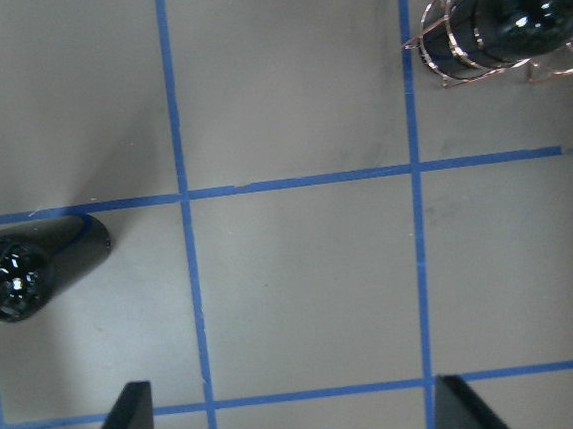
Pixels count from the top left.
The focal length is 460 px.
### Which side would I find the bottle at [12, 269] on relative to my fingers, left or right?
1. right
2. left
2.

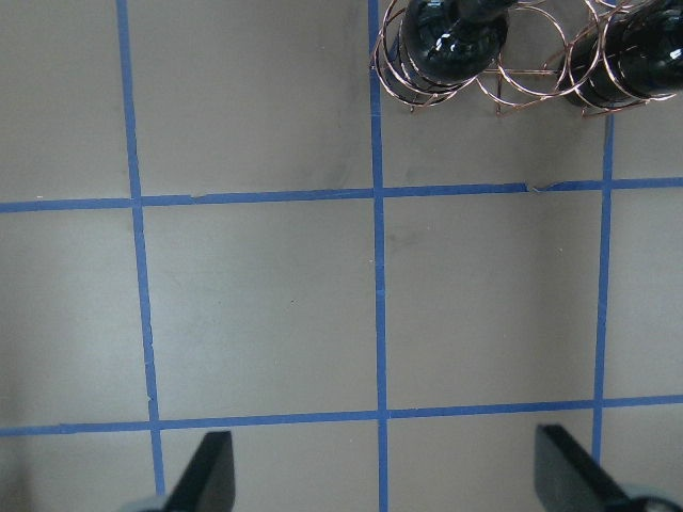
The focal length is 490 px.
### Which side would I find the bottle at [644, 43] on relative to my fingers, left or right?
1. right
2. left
1.

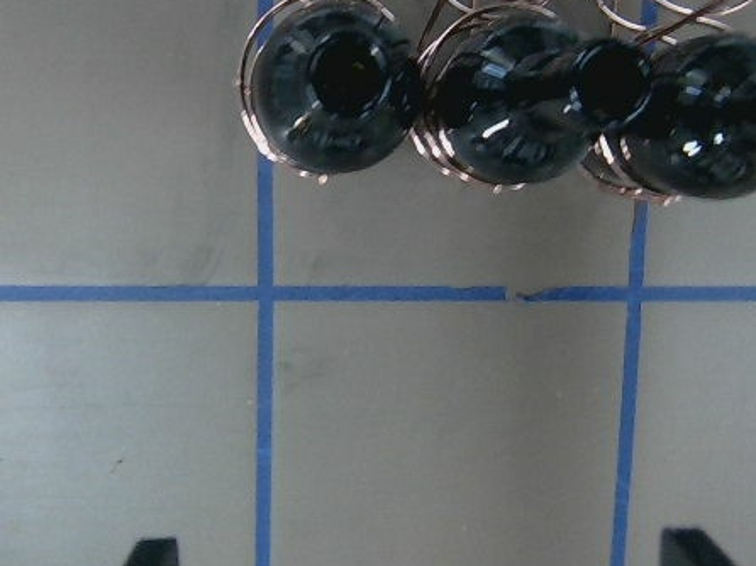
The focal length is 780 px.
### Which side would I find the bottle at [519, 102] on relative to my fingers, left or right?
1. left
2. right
2.

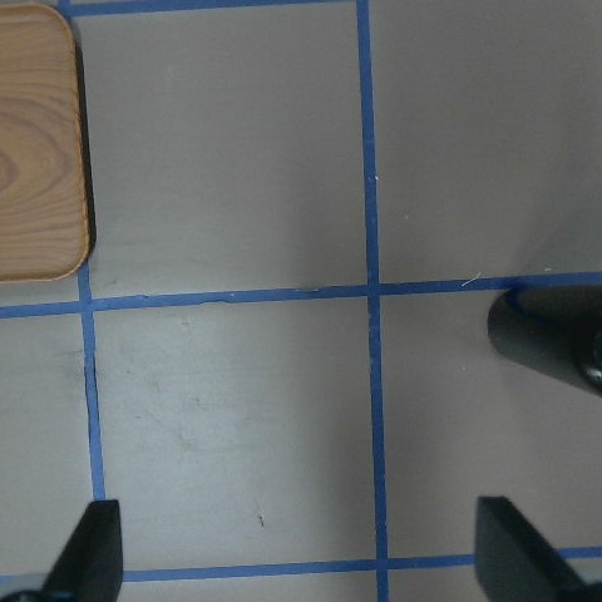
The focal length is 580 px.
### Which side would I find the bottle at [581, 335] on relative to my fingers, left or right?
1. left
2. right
2.

